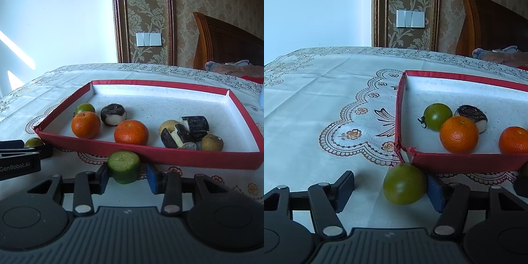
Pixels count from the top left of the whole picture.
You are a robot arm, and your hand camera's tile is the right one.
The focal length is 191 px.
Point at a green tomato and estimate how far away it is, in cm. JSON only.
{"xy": [404, 184], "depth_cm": 13.2}
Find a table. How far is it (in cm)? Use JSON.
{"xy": [294, 102], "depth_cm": 28.3}
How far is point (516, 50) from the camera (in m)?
1.367
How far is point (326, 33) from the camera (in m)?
0.752
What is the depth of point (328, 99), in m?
0.293
